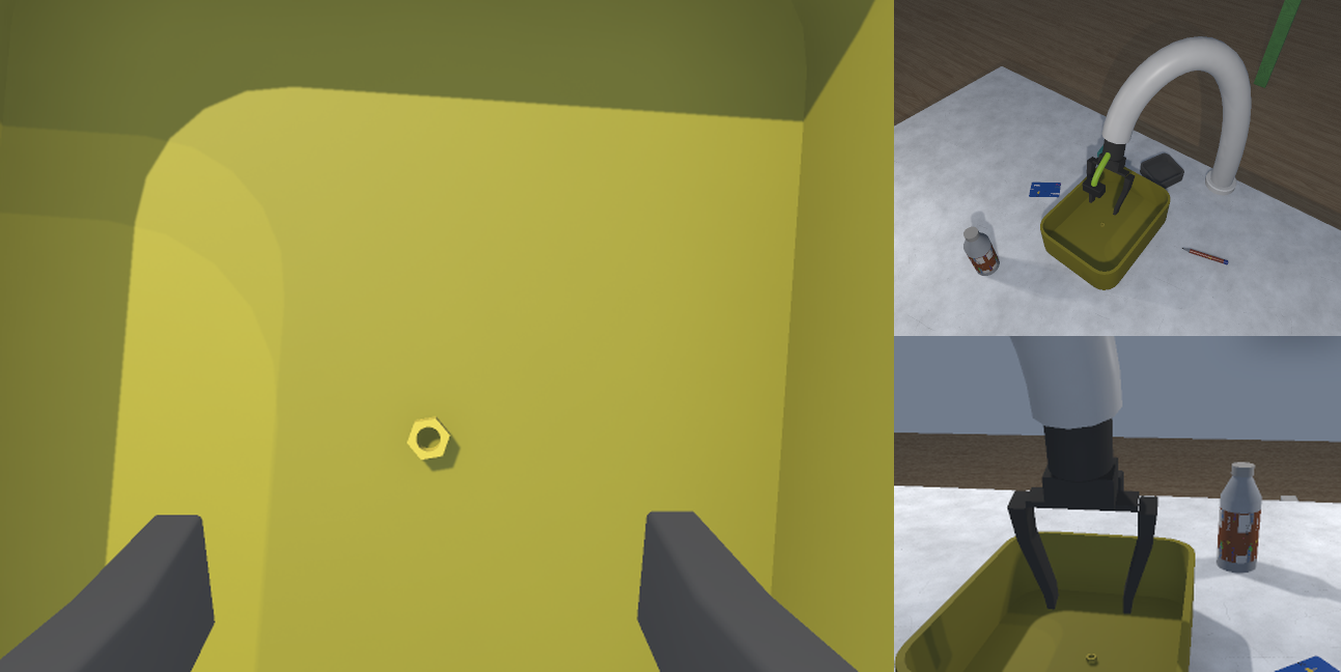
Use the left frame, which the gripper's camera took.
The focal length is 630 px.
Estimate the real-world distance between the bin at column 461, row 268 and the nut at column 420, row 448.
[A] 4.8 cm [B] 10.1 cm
[A]
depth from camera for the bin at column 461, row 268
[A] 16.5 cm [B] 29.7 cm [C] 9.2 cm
[A]
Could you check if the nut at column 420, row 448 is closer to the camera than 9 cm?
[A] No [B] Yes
[A]
